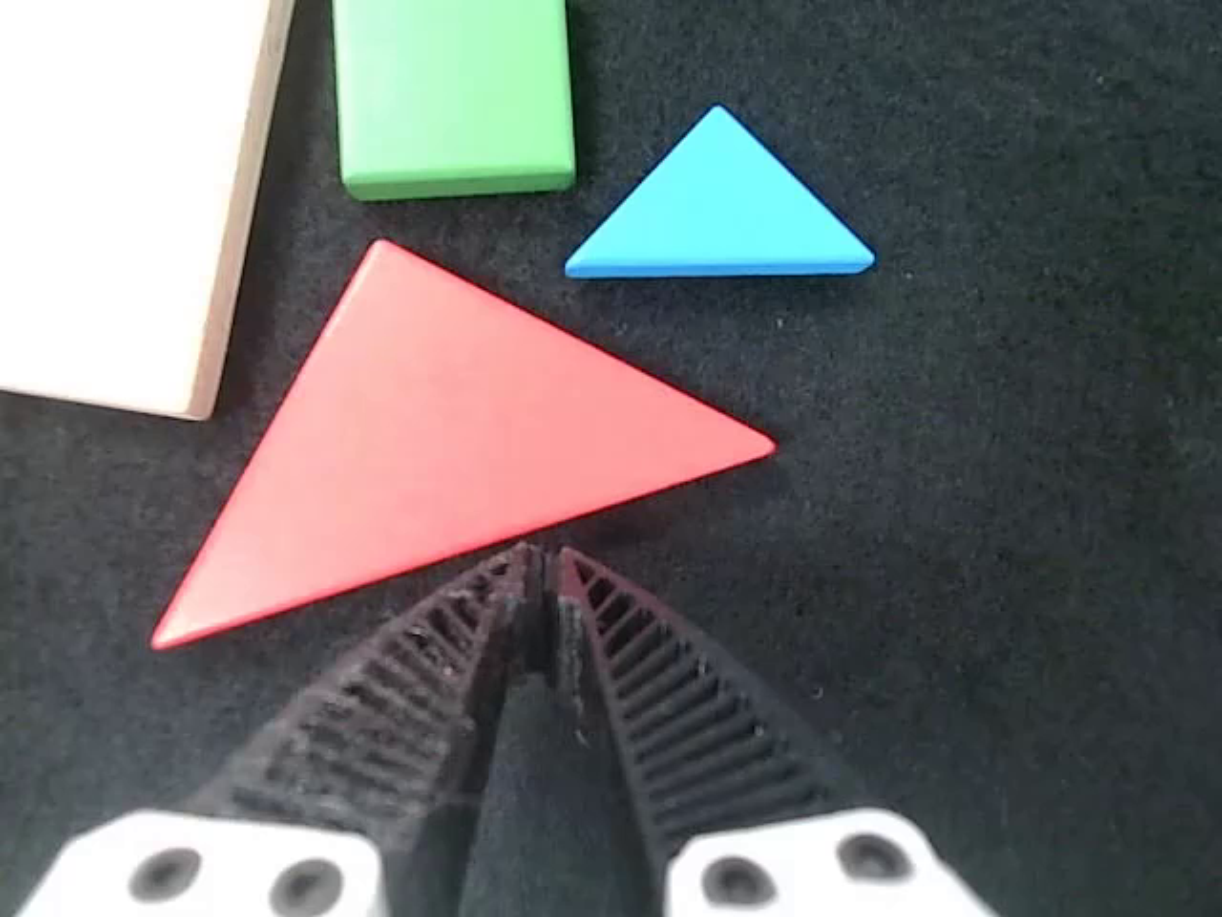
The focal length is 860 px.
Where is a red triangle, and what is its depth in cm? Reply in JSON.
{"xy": [449, 440], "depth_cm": 12.9}
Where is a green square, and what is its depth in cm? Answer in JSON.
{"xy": [455, 98], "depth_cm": 13.1}
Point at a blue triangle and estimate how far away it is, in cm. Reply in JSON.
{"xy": [724, 209], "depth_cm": 13.1}
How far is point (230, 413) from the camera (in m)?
0.136
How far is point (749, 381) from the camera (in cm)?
13.8
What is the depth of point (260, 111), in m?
0.138
